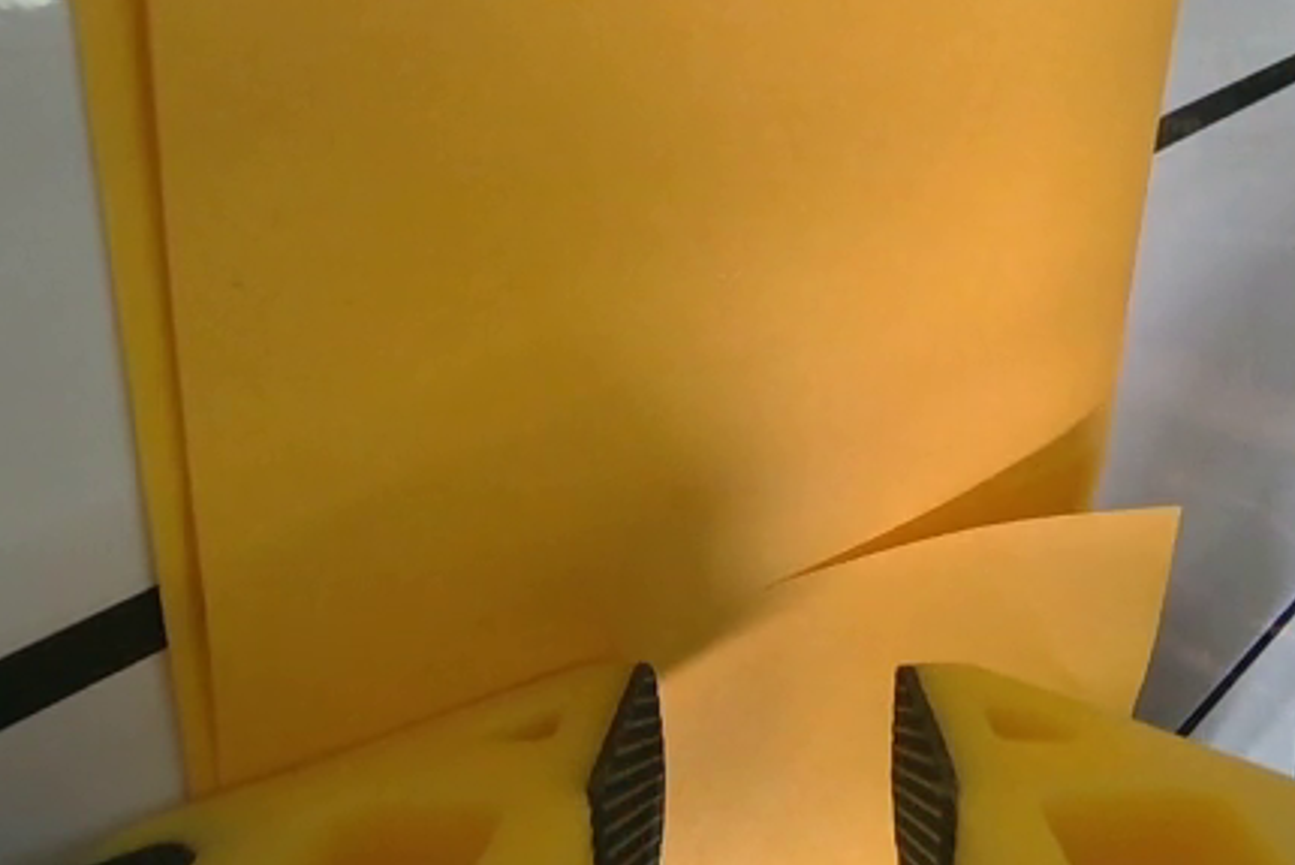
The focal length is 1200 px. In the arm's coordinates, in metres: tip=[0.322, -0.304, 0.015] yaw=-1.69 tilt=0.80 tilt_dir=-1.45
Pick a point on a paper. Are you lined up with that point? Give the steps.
Paper: pixel (645, 4)
Going straight down, the gripper lands at: (707, 673)
Error right in the picture ≈ -0.006 m
Error up in the picture ≈ 0.055 m
Picture right, in the arm's axes = (cos(yaw), sin(yaw)) = (cos(-1.69), sin(-1.69)) = (-0.119, -0.993)
Picture up, in the arm's axes = (-sin(yaw), cos(yaw)) = (0.993, -0.119)
Move = error right × picture right + error up × picture up = -0.006 × (-0.119, -0.993) + 0.055 × (0.993, -0.119) = (0.055, -0.001) m
Target = tip + move = (0.322, -0.304) + (0.055, -0.001) = (0.377, -0.305) m
Length of the move = √(0.055² + (-0.001)²) = 0.055 m
Lined up (within 0.02 m)? 0.055 ≥ 0.02, so no
